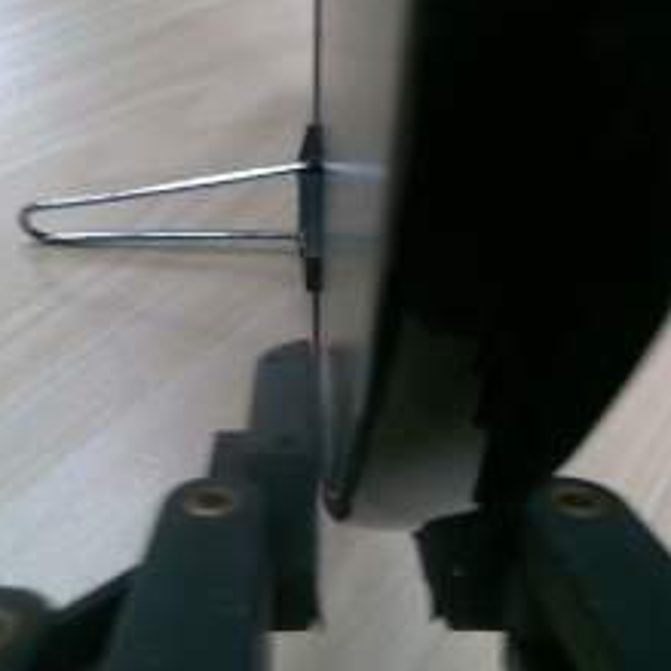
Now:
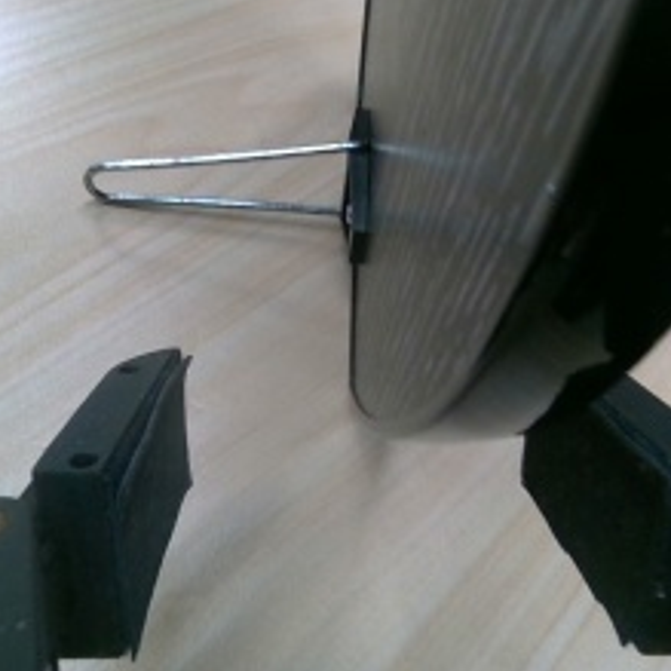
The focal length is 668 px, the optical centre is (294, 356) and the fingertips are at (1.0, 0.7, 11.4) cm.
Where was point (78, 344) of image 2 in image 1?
[16, 401]
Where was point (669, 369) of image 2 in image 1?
[660, 383]
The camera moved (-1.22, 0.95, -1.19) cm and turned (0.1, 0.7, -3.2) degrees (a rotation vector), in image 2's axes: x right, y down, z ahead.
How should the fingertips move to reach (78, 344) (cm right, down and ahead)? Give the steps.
Match in image 1: (16, 401)
Lens distortion: small
With the camera's turn undone = (16, 401) rotated by (-0.1, -0.7, 3.2) degrees = (4, 387)
Disparity in x = 4 − 78 = -74 px
Pixels from centre = 4 − 294 = -290 px
Depth = (focal length × move right − pixels from centre × move ahead) ÷ disparity = (668 × (-1.22) − (-290) × (-1.19)) ÷ (-74) = (-814.96 − 345.1) ÷ (-74) = -1160.06 ÷ (-74) = 15.7 cm
Right of the camera = (x − centre x) × depth ÷ focal length = (78 − 294) × 15.7 ÷ 668 = -5.1 cm
Down from the camera = (y − centre y) × depth ÷ focal length = (344 − 356) × 15.7 ÷ 668 = -0.3 cm
Offset = (right, down, depth) − fingertips = (-5.1, -0.3, 15.7) − (1.0, 0.7, 11.4) = (-6.1, -1.0, 4.3) cm
Between the fingers? no
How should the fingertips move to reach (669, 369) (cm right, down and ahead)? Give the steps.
Match in image 1: (660, 383)
Lens distortion: small
With the camera's turn undone = (660, 383) rotated by (-0.1, -0.7, 3.2) degrees = (647, 404)
Disparity in y = 404 − 369 = 35 px
Pixels from centre = 404 − 356 = 48 px
Depth = (focal length × move down − pixels from centre × move ahead) ÷ disparity = (668 × 0.95 − 48 × (-1.19)) ÷ 35 = (634.6 − (-57.12)) ÷ 35 = 691.72 ÷ 35 = 19.8 cm
Right of the camera = (x − centre x) × depth ÷ focal length = (669 − 294) × 19.8 ÷ 668 = 11.1 cm
Down from the camera = (y − centre y) × depth ÷ focal length = (369 − 356) × 19.8 ÷ 668 = 0.4 cm
Offset = (right, down, depth) − fingertips = (11.1, 0.4, 19.8) − (1.0, 0.7, 11.4) = (10.1, -0.3, 8.4) cm
Between the fingers? no
